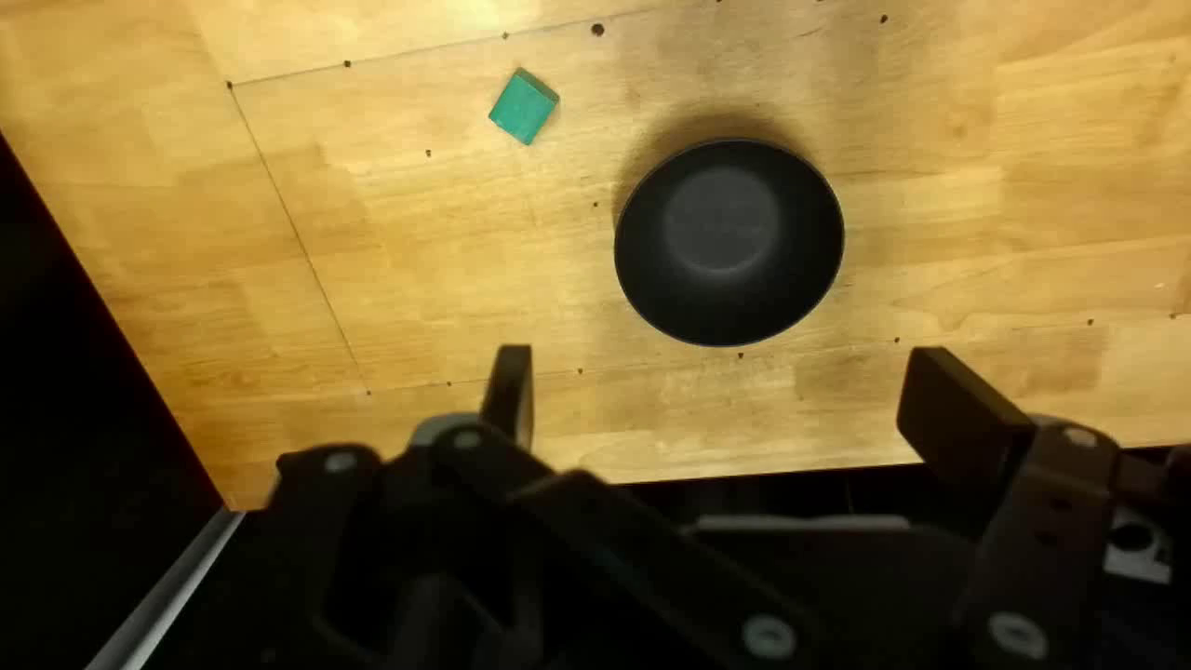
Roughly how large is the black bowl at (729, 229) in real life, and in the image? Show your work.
Real size ≈ 14.3 cm
Edges: (615, 242), (842, 242)
Size in the image = 842 - 615 = 227 px
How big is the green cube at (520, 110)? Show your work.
Real size ≈ 3.6 cm
Edges: (506, 130), (540, 82)
Size in the image = √((540 - 506)² + (130 - 82)²) = 59 px
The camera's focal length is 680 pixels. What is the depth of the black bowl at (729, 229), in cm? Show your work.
Depth = focal length × real size / size in the image = 680 × 14.3 / 227 = 42.8 cm
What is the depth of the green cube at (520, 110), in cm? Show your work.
Depth = focal length × real size / size in the image = 680 × 3.6 / 59 = 41.5 cm
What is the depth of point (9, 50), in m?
0.448
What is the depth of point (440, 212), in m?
0.480
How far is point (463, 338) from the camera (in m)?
0.533
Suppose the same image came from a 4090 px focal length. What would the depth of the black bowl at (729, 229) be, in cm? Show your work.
Depth = focal length × real size / size in the image = 4090 × 14.3 / 227 = 257.7 cm
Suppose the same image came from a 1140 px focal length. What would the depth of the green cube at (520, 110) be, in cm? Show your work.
Depth = focal length × real size / size in the image = 1140 × 3.6 / 59 = 69.6 cm
